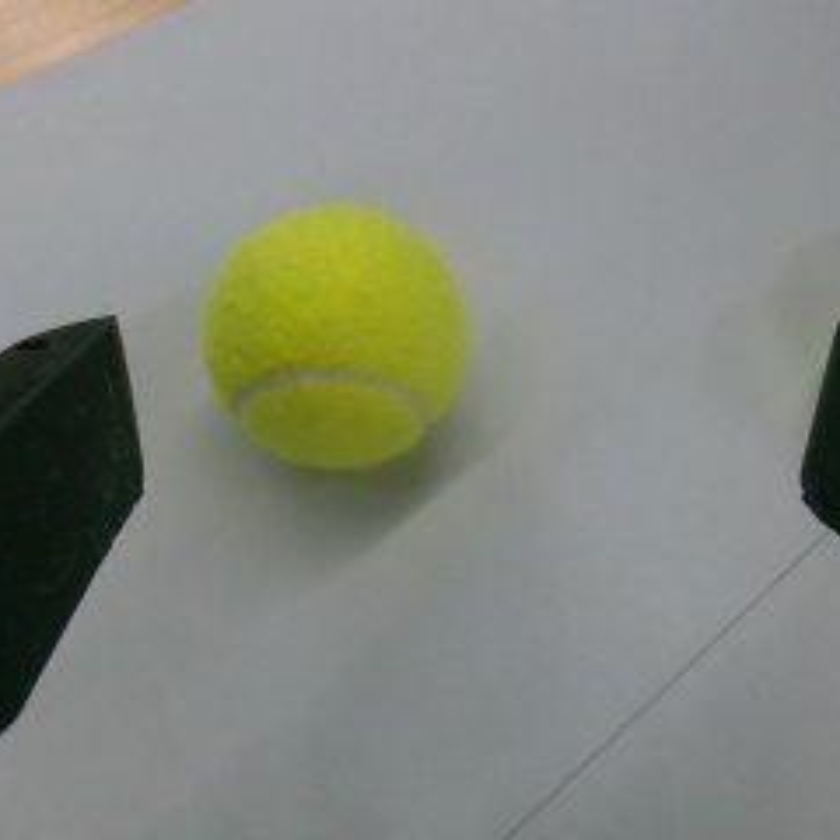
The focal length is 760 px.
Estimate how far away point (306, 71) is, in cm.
28.9
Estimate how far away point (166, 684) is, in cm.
18.5
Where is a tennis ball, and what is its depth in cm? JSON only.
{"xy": [334, 327], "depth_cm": 16.4}
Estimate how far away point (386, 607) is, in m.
0.196
